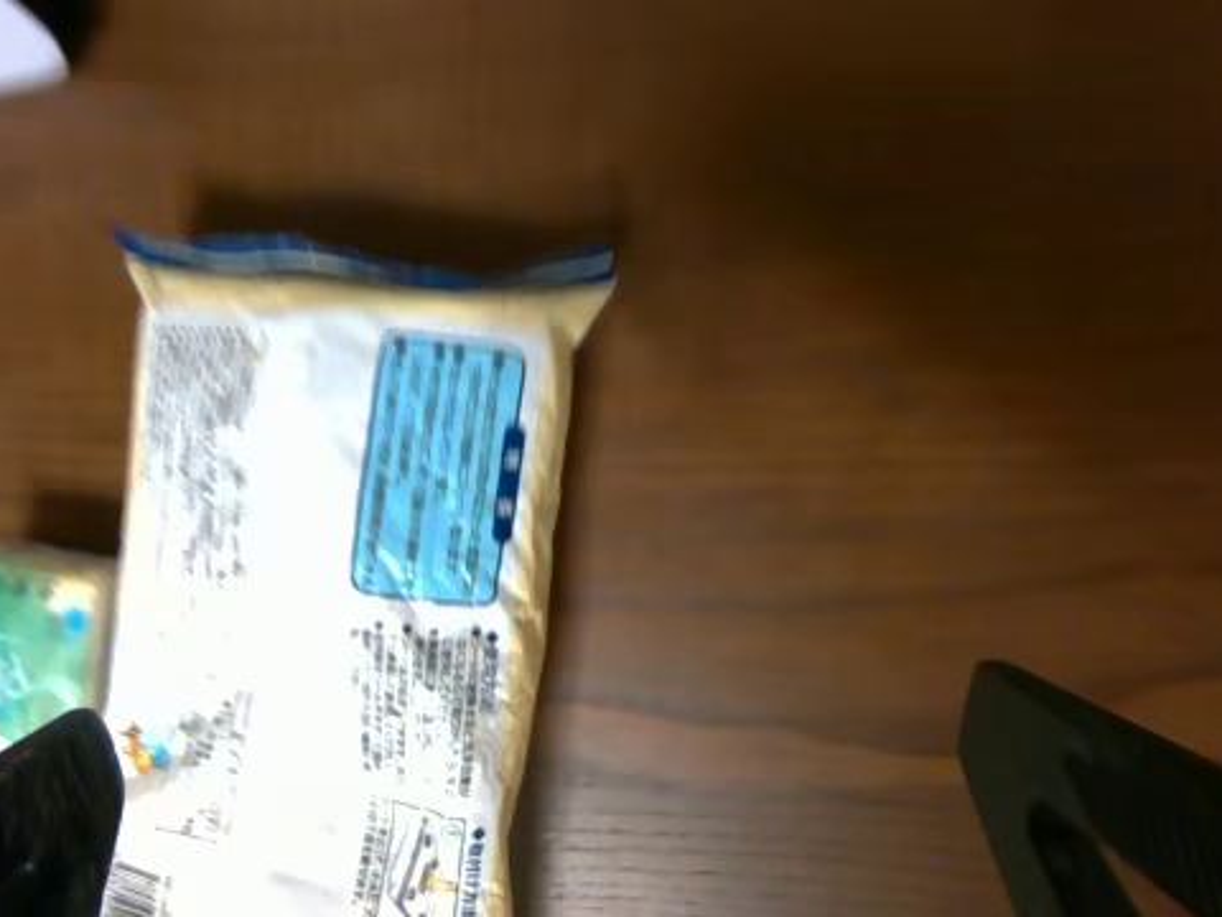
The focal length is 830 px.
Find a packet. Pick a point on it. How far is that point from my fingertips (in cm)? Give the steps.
Where the fingertips would meet: at (512, 758), depth ≈ 9.5 cm
Packet: at (350, 403), depth ≈ 19.5 cm
Ahead = object depth - fingertip depth = 19.5 - 9.5 = 10.0 cm
Right of the fingertips ≈ -3.8 cm
Down from the fingertips ≈ -4.7 cm
Total distance = sqrt(ahead^2 + right^2 + down^2) = sqrt(10.0^2 + (-3.8)^2 + (-4.7)^2) = 11.7 cm
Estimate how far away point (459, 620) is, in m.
0.192
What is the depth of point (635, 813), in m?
0.221
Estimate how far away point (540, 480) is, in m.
0.196
